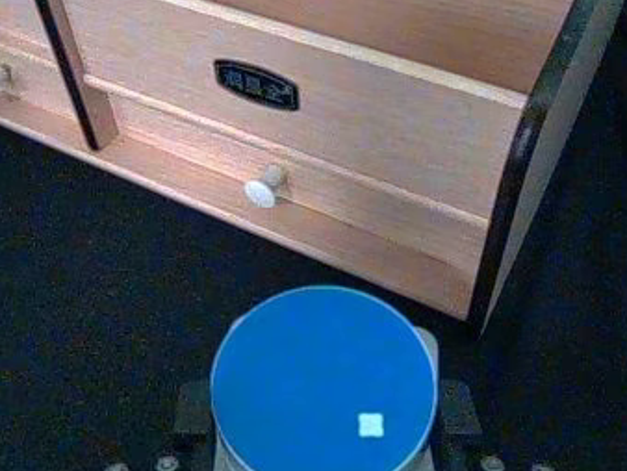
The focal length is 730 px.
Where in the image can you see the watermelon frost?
[325,395]

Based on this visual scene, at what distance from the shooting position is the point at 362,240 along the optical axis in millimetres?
261

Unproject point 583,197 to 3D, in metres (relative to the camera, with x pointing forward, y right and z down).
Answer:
(0.278, 0.102, -0.015)

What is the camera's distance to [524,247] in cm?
26.4

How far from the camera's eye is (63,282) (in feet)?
0.868

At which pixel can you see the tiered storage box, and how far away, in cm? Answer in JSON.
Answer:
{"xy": [314, 13], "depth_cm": 26.6}

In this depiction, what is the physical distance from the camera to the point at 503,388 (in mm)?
234

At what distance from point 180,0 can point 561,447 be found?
0.574ft

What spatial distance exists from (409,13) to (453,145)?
67 millimetres

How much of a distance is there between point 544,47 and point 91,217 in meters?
0.176

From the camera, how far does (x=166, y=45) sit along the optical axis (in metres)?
0.232

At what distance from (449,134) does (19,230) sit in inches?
6.79

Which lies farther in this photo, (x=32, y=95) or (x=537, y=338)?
(x=32, y=95)

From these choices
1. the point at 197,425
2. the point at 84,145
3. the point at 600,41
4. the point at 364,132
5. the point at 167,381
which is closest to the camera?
the point at 197,425

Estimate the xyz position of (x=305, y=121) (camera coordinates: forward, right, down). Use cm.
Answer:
(22.7, -0.3, -3.6)

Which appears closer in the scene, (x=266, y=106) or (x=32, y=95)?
(x=266, y=106)

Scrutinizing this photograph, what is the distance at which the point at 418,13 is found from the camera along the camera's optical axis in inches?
9.62

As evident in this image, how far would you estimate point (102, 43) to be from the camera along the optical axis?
24.8 cm

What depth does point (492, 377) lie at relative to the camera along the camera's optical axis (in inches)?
9.32
